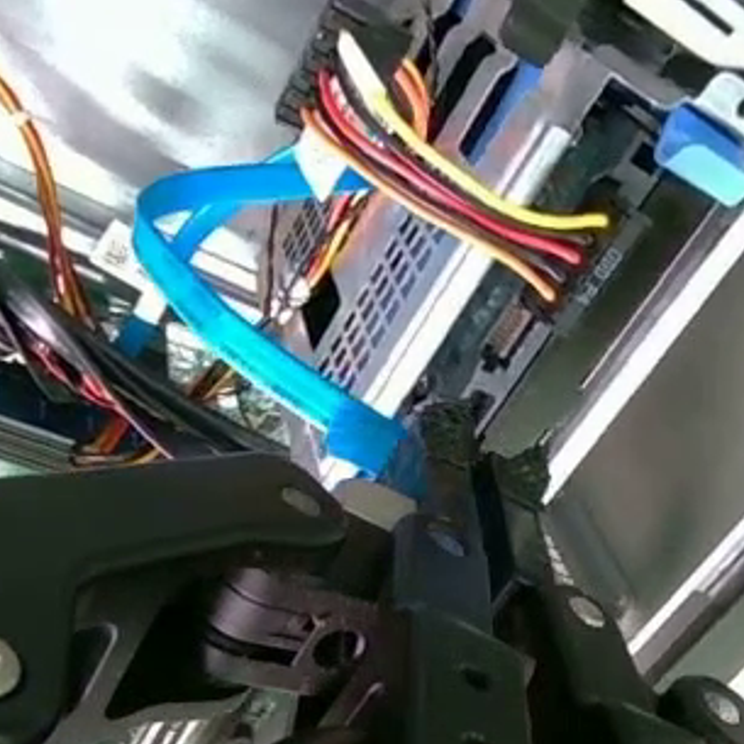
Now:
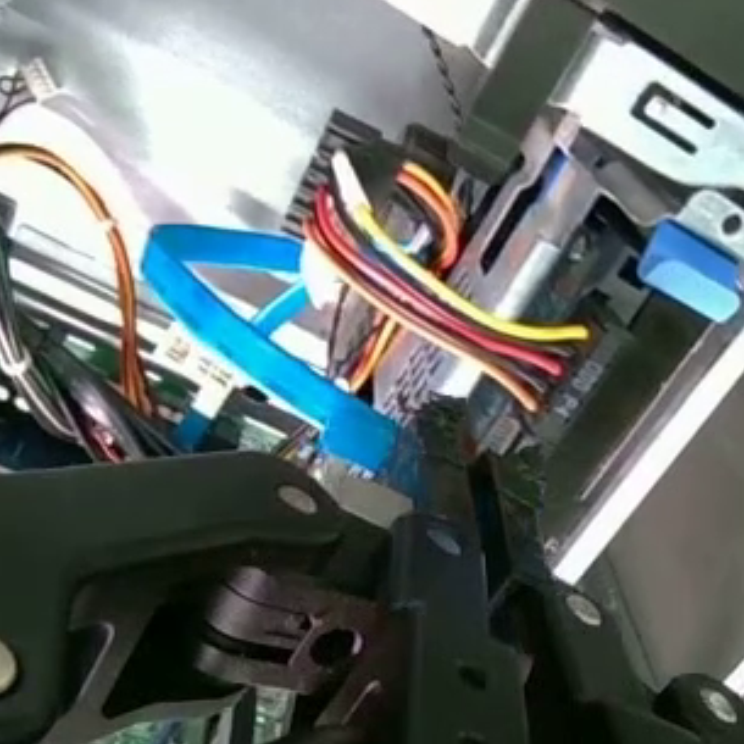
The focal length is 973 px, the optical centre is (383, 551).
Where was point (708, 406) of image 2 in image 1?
[706, 289]
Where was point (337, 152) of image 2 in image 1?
[342, 33]
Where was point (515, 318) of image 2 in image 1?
[528, 206]
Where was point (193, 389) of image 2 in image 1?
[131, 295]
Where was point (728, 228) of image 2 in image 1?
[742, 110]
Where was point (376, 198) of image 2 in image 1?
[384, 84]
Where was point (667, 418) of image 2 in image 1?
[666, 303]
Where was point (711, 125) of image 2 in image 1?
out of view
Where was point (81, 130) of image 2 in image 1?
out of view
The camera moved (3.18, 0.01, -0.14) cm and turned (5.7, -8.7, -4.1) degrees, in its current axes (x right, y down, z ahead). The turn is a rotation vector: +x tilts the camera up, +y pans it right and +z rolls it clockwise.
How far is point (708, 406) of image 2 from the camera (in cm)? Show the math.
Same point in image 1: (706, 289)
Lens distortion: small
Corrected for the turn = (706, 289) rotated by (-5.7, 8.7, 4.1) degrees = (887, 407)
Parallax in x = 887 - 708 = 179 px
Pixels from centre = 887 - 383 = 504 px
Depth = (focal length × move right - pixels from centre × move ahead) / parallax = (973 × 3.18 - 504 × (-0.14)) / 179 = (3094.14 - (-70.56)) / 179 = 3164.7 / 179 = 17.7 cm
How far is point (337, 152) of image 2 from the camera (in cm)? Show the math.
Same point in image 1: (342, 33)
Lens distortion: small
Corrected for the turn = (342, 33) rotated by (-5.7, 8.7, 4.1) degrees = (521, 152)
Parallax in x = 521 - 337 = 184 px
Pixels from centre = 521 - 383 = 138 px
Depth = (focal length × move right - pixels from centre × move ahead) / parallax = (973 × 3.18 - 138 × (-0.14)) / 184 = (3094.14 - (-19.32)) / 184 = 3113.46 / 184 = 16.9 cm
